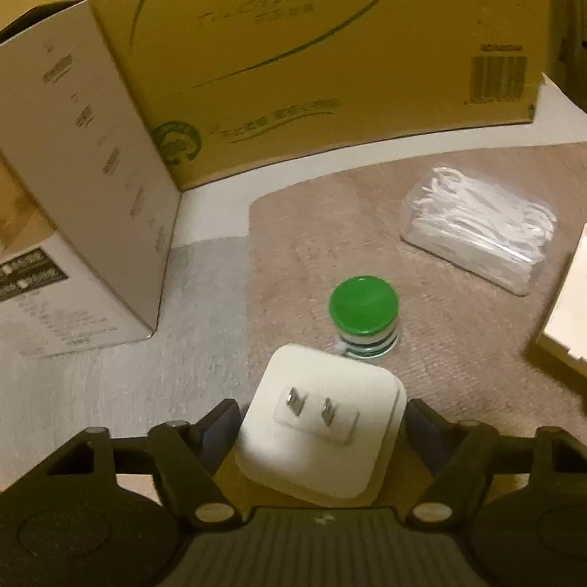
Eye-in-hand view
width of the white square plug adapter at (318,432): 2 inches.
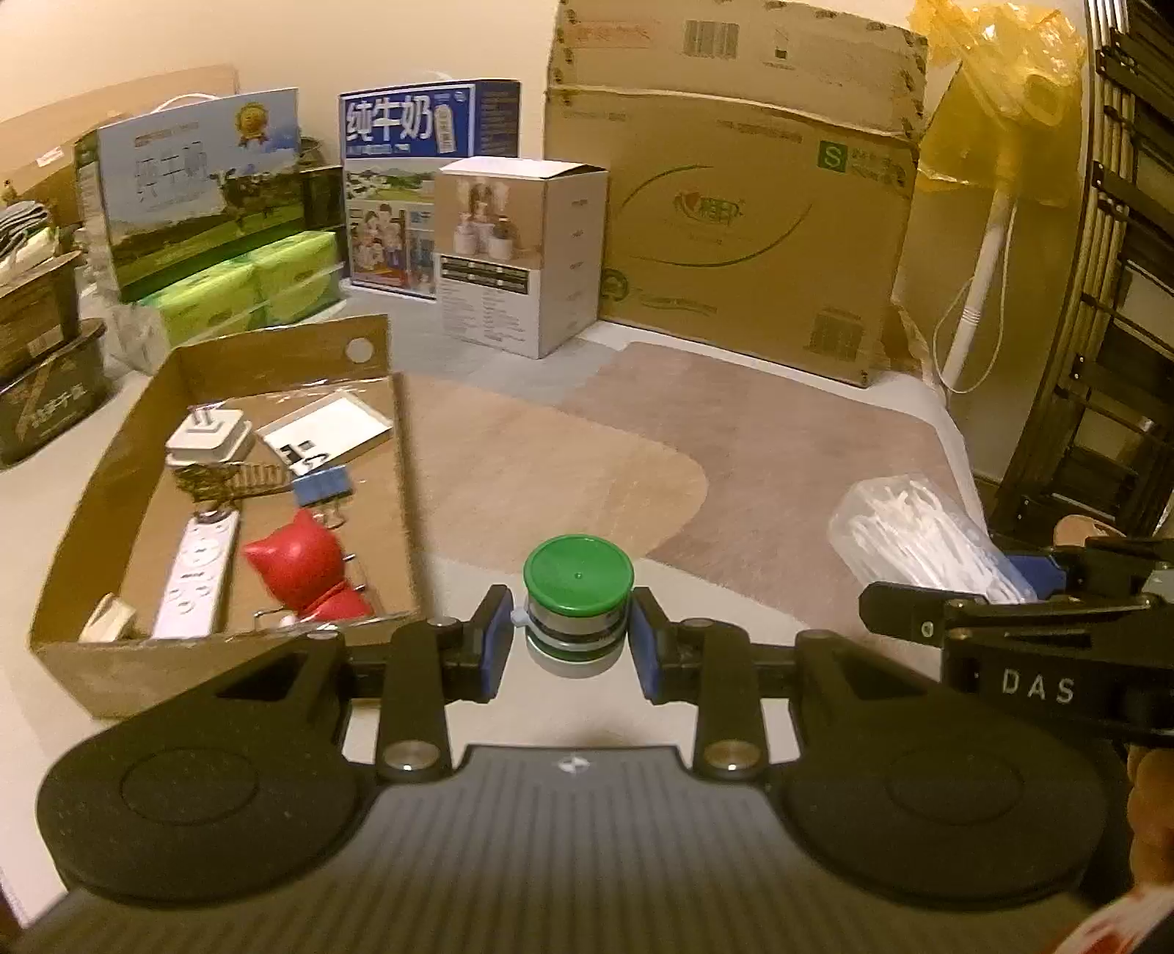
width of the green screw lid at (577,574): 1 inch.
